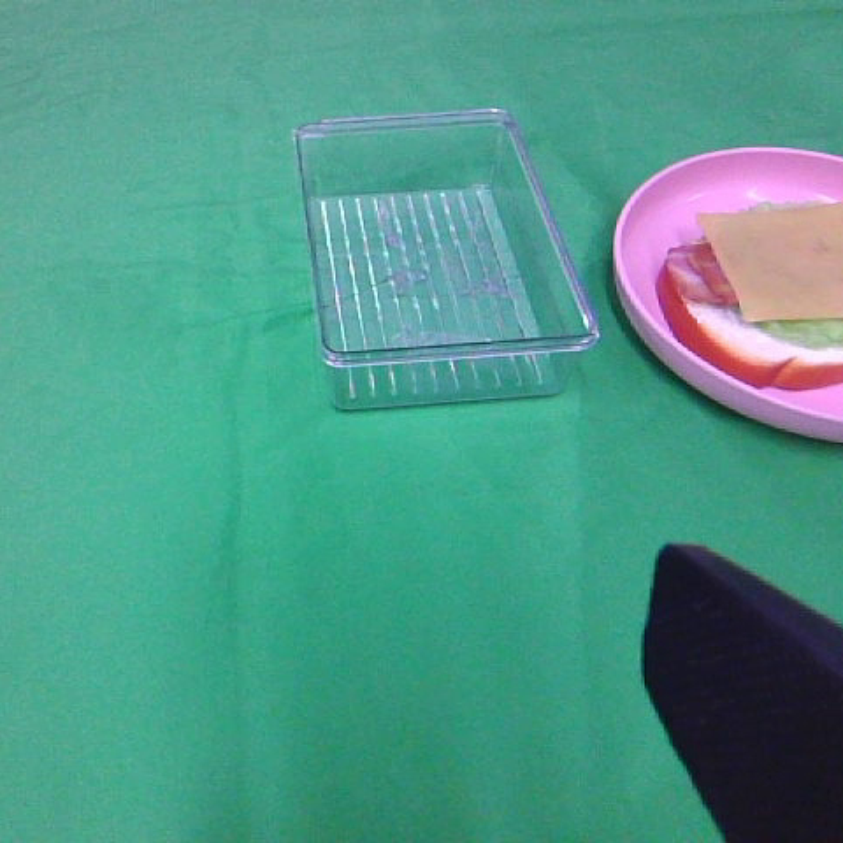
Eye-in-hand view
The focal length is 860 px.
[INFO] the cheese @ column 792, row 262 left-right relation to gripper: right
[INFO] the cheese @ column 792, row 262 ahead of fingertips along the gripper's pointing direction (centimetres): 35.6
